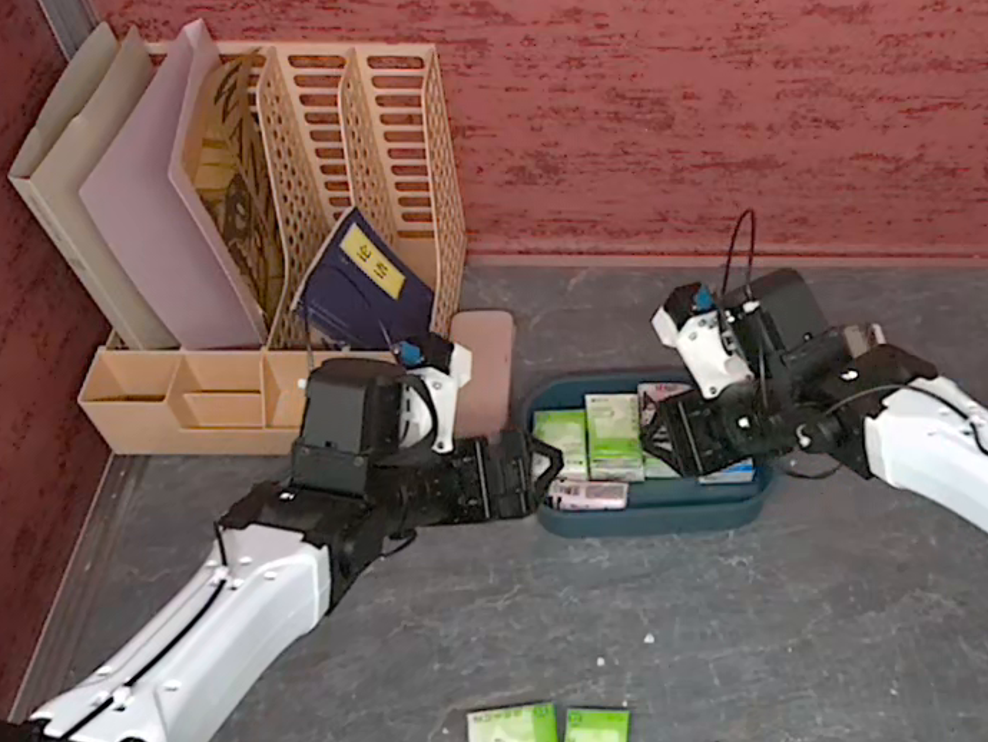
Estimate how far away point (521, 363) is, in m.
1.14
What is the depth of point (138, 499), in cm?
104.7
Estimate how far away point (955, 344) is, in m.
1.17
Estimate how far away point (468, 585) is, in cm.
97.0
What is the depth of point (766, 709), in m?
0.90
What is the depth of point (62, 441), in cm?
101.6
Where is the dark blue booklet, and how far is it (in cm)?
(358, 287), 106.8 cm
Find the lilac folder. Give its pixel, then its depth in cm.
(133, 192), 92.0 cm
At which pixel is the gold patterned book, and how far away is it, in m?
(225, 172), 1.018 m
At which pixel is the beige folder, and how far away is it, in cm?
(69, 142), 90.6 cm
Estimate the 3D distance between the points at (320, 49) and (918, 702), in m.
0.84
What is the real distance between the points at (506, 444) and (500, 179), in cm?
48.5
